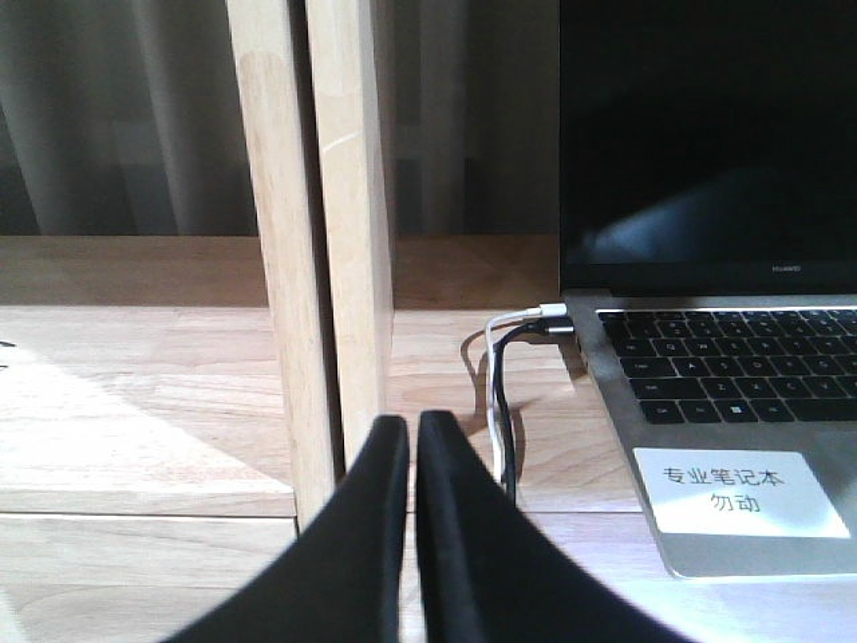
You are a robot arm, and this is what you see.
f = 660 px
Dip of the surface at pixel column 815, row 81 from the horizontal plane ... 88 degrees
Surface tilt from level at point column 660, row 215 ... 68 degrees
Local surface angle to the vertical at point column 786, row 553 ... 86 degrees
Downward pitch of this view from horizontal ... 31 degrees
